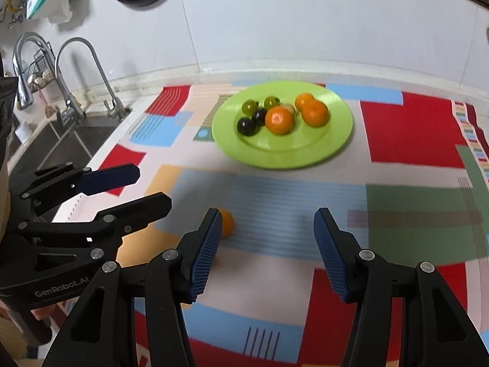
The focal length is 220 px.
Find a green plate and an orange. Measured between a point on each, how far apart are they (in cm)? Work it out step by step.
Green plate: pixel (306, 146), depth ≈ 29.3 cm
Orange: pixel (279, 120), depth ≈ 29.9 cm
Gap across the image ≈ 5.1 cm
Depth gap = 29.9 - 29.3 = 0.6 cm
Total distance = √(gap across the image² + depth gap²) = √(5.1² + 0.6²) = 5.1 cm
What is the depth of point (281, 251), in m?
0.204
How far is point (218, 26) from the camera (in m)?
0.362
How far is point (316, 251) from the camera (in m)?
0.199
